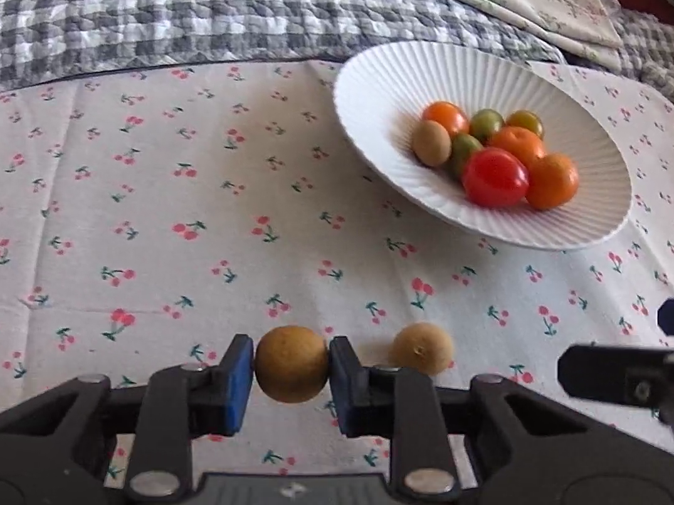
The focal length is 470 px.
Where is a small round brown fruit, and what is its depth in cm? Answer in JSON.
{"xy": [292, 359], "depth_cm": 13.8}
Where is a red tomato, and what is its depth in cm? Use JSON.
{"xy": [494, 178], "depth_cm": 24.6}
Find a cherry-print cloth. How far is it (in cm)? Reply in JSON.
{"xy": [34, 237], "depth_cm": 24.4}
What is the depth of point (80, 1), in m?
0.339
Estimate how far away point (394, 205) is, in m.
0.279
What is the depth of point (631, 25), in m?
0.463
